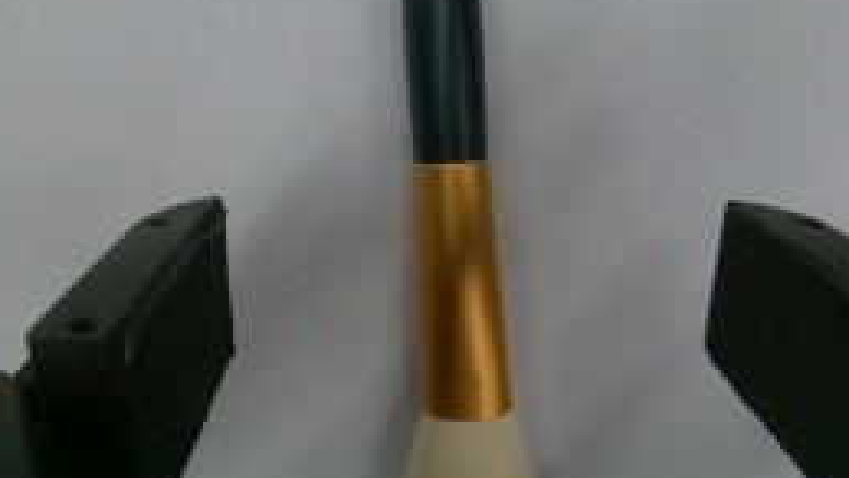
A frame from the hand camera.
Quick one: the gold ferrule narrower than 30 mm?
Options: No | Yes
Yes

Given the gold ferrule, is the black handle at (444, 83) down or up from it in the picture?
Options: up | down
up

